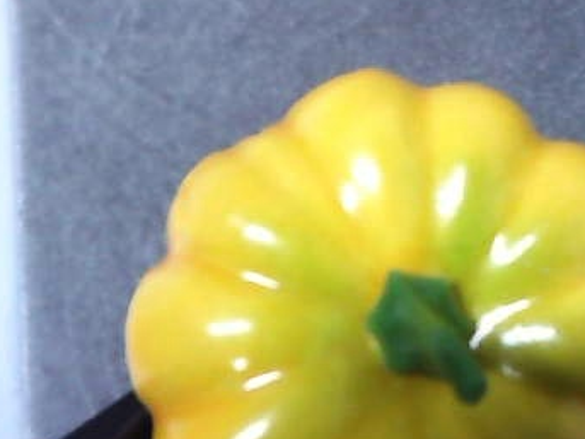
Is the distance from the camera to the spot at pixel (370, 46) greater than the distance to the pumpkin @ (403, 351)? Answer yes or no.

yes

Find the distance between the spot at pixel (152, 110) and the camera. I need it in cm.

15.8 centimetres, roughly.

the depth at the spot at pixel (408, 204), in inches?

Estimated at 3.7 inches.

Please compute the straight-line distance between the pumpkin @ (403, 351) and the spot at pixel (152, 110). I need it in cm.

Around 8.7 centimetres, point to point.

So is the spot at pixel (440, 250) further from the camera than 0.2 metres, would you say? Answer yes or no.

no

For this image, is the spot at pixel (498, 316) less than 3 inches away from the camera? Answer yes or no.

no

